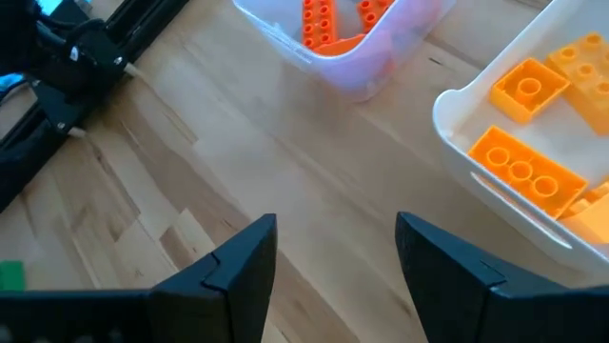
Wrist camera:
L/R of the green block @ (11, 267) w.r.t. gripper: left
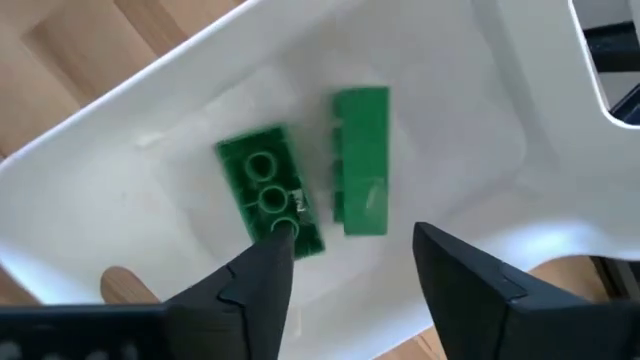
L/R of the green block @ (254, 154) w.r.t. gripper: left
